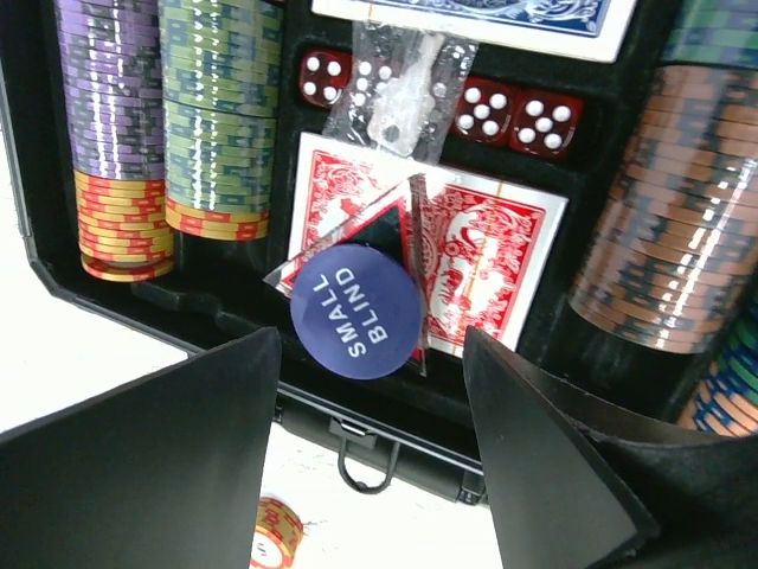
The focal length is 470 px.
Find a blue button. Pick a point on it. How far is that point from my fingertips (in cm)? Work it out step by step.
Where the fingertips would meet: pixel (370, 341), depth ≈ 14.9 cm
Blue button: pixel (357, 308), depth ≈ 15.8 cm
Ahead = object depth − fingertip depth = 15.8 − 14.9 = 0.9 cm
Right of the fingertips ≈ -0.5 cm
Down from the fingertips ≈ -1.0 cm
Straight-line distance = √(ahead² + right² + down²) = √(0.9² + (-0.5)² + (-1.0)²) = 1.4 cm
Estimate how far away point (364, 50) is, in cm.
14.2
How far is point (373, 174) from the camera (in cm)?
15.5
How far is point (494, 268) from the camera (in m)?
0.152
